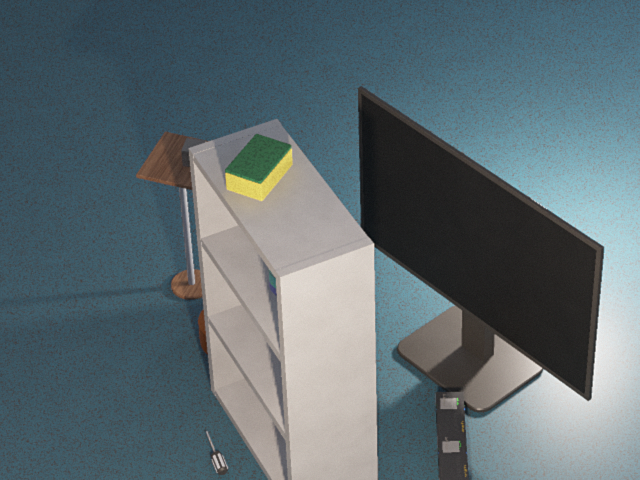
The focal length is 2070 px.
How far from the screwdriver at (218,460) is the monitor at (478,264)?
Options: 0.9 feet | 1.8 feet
1.8 feet
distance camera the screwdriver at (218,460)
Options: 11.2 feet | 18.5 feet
11.2 feet
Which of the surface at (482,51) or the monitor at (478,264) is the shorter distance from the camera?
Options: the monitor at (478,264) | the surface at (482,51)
the monitor at (478,264)
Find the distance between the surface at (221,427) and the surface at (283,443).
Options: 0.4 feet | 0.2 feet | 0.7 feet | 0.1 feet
0.4 feet
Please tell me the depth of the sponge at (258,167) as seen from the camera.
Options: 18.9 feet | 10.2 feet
10.2 feet
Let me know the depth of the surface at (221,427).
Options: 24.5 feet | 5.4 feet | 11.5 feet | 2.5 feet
11.5 feet
